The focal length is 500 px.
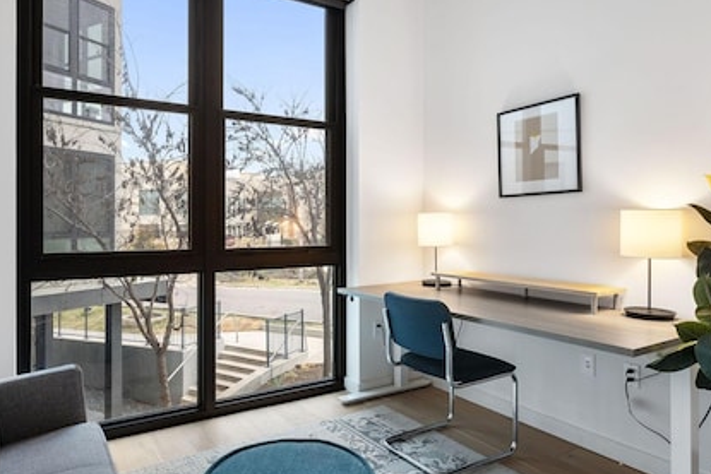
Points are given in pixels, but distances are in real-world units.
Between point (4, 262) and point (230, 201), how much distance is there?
4.05 feet

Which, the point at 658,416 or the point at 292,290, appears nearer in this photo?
the point at 658,416

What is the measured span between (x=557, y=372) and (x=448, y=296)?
2.35ft

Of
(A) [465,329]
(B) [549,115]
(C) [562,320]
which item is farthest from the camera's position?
(A) [465,329]

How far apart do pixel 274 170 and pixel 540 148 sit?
1.63m

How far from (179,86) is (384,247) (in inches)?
67.9

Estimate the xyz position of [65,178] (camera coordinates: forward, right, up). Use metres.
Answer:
(2.49, -1.52, 0.31)

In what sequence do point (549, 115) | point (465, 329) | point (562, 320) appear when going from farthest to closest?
point (465, 329)
point (549, 115)
point (562, 320)

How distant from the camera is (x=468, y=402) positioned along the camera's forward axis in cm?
333

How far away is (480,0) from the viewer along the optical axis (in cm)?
328

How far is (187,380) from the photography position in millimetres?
2938

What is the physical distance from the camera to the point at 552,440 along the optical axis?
111 inches

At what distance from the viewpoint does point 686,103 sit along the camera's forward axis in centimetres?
236

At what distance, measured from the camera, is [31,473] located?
1.49 meters

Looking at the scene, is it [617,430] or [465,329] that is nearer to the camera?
[617,430]

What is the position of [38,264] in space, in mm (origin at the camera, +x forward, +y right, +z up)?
(2404, -1604, -138)

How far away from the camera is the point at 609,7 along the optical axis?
261 cm

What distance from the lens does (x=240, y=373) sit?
3.15 metres

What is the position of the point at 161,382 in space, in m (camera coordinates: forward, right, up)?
(2.87, -1.14, -0.85)

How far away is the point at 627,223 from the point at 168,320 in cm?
245

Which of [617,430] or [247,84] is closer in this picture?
[617,430]

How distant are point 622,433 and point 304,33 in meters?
3.01

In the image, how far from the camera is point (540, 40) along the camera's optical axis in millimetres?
2931
